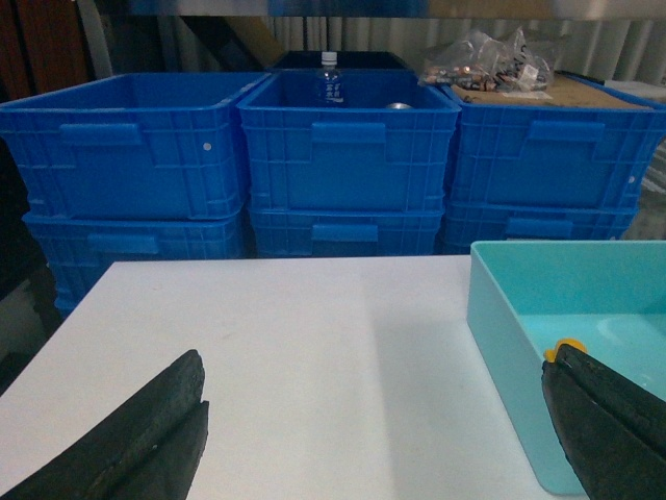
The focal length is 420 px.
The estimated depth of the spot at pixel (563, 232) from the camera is 0.693 m.
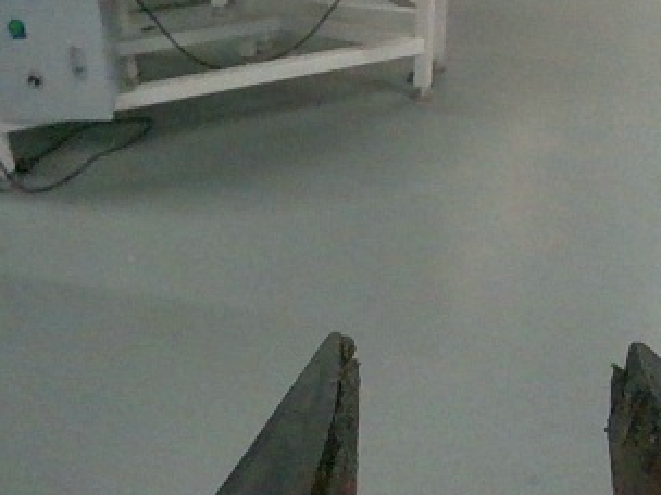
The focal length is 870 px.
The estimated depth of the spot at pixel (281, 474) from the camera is 0.076 m.
